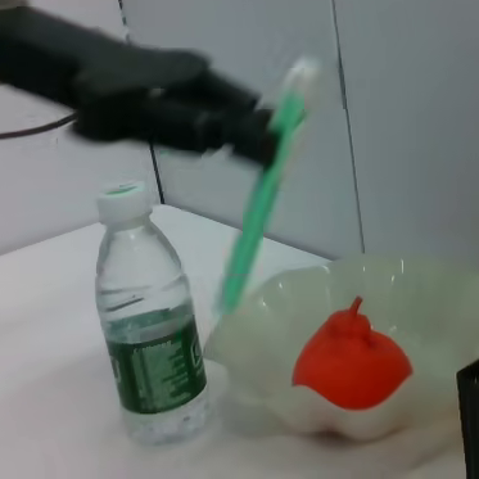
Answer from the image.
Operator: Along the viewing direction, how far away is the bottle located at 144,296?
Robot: about 50.3 cm
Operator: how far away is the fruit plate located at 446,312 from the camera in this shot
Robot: about 60.5 cm
